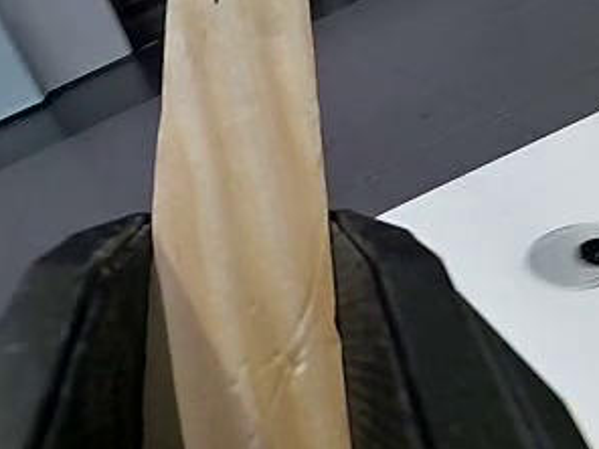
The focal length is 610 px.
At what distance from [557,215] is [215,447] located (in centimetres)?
42.0

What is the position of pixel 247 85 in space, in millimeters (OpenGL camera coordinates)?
(-9, 23, -102)

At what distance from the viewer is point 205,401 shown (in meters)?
0.08

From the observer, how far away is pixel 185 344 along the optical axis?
0.09 metres

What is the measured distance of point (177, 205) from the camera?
0.09m

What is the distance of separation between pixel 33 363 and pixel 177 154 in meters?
0.04

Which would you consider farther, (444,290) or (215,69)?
(215,69)

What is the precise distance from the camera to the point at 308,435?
81 mm

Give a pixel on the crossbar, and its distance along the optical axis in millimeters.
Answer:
[237,296], 87 millimeters

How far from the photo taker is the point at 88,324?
66mm

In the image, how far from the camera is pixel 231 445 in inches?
3.16

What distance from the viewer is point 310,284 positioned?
0.288 ft

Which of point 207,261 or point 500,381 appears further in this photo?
point 207,261

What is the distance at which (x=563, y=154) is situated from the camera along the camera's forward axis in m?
0.52

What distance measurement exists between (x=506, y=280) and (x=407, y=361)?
36.9cm

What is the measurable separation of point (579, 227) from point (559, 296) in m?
0.07

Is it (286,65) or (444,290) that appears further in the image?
(286,65)

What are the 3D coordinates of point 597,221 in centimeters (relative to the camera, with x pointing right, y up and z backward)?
(20.5, 0.2, -42.6)
